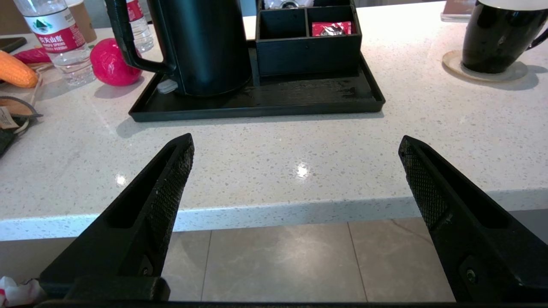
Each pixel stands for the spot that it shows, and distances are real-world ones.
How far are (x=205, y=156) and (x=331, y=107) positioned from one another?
0.171 metres

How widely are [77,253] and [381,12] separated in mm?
758

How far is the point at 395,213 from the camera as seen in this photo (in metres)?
0.283

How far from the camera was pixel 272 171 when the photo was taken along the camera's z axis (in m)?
0.304

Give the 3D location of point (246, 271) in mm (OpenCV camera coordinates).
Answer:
(-120, 459, 1119)

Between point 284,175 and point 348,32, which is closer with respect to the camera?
point 284,175

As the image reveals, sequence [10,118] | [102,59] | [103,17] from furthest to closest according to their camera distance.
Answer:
[103,17] → [102,59] → [10,118]

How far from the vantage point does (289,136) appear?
34.2 centimetres

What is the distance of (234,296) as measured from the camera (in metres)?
1.057

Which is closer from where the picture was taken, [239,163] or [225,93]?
[239,163]

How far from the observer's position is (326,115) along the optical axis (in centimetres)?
37.1

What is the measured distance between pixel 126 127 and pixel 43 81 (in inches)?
9.69

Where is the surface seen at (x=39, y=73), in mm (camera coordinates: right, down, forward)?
(-423, -151, 491)

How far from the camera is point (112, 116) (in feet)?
1.288

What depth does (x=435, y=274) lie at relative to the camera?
1.047 m

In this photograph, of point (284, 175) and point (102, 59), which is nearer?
point (284, 175)

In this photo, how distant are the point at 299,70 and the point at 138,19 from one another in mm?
353

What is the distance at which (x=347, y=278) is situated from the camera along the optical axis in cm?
106.7

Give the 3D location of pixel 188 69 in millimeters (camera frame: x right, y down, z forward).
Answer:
(-118, -119, 374)

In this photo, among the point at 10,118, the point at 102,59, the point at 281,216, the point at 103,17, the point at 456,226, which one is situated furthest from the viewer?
the point at 103,17

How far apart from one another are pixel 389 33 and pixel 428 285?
36.21 inches

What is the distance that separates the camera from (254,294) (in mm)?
1059

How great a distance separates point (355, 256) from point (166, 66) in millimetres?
1023
